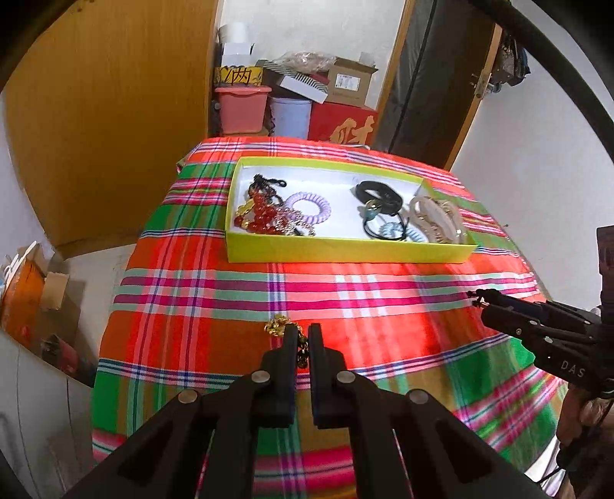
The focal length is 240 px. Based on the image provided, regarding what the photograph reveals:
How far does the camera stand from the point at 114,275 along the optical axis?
699mm

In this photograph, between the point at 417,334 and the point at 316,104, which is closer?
the point at 417,334

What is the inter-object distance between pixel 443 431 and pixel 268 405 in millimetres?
53

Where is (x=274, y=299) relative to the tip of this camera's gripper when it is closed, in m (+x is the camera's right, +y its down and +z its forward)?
(-0.022, -0.011, 0.051)

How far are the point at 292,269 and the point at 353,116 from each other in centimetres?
118.0

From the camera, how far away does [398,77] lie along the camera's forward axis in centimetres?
120.5

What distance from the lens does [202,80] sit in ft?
1.488

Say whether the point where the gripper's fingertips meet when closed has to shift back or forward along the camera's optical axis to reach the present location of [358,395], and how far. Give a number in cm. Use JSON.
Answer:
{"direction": "back", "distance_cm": 6.9}

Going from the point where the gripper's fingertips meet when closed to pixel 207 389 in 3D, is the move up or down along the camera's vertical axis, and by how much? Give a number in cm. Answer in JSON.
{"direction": "down", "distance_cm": 4.3}

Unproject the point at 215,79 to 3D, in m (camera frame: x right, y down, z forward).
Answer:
(-0.352, -0.747, 0.659)

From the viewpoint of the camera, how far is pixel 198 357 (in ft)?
0.460

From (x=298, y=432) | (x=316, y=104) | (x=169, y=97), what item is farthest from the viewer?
(x=316, y=104)

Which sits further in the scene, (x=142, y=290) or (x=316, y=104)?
(x=316, y=104)

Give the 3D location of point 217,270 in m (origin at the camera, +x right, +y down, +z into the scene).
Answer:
(-0.073, 0.002, 0.189)

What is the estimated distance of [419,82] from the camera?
49.11 inches

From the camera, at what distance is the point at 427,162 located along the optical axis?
5.989 ft

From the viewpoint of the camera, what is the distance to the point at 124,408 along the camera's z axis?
0.331ft

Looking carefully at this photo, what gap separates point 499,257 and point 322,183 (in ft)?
1.013

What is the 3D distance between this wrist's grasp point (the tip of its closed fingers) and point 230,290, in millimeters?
78

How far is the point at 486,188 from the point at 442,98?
2.825ft

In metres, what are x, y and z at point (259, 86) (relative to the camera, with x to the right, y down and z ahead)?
(-0.181, -0.744, 0.743)

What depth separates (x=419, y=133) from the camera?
1.643 meters

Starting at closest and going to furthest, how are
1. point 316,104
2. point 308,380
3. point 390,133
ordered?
point 308,380 → point 316,104 → point 390,133

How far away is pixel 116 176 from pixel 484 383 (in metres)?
0.980

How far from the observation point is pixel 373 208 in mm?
264

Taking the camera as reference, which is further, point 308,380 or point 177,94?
point 177,94

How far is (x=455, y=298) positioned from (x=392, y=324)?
0.307 feet
